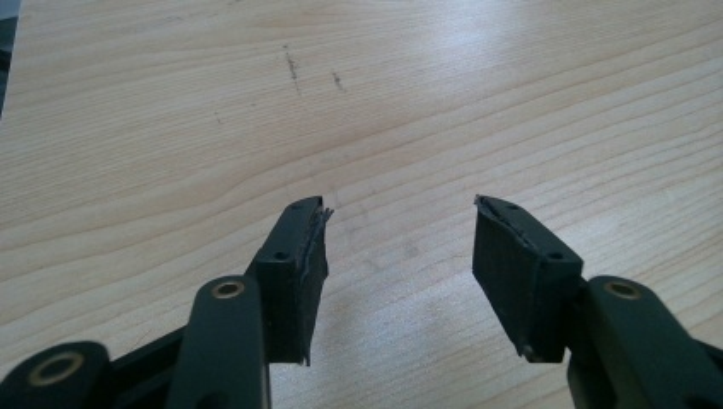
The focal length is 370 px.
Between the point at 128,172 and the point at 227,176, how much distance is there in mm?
47

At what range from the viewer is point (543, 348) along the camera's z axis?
0.076m

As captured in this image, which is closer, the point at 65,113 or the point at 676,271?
the point at 676,271

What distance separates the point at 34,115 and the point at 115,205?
81mm

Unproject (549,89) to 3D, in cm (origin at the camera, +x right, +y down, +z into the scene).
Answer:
(9.6, -5.8, 18.5)

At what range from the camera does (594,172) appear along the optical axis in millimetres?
159

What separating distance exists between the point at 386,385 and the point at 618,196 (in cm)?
12.2

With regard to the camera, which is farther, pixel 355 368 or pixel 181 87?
pixel 181 87

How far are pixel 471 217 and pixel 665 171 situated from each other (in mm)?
90

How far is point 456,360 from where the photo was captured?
0.124 metres

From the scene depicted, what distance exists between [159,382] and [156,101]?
169 mm

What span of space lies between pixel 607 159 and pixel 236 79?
185 millimetres

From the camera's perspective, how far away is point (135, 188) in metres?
0.164

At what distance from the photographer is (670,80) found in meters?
0.185

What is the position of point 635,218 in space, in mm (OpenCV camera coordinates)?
(111, 6, 148)

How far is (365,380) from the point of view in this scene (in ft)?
0.400

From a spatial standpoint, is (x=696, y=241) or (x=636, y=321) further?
(x=696, y=241)

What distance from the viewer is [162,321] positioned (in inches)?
5.28

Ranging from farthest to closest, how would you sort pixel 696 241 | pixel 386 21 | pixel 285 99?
pixel 386 21 > pixel 285 99 > pixel 696 241

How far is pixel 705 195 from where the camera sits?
0.499 ft

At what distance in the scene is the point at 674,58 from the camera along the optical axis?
0.632 feet

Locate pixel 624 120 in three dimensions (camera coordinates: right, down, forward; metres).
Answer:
(0.126, -0.040, 0.173)

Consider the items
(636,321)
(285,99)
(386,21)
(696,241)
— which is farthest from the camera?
(386,21)
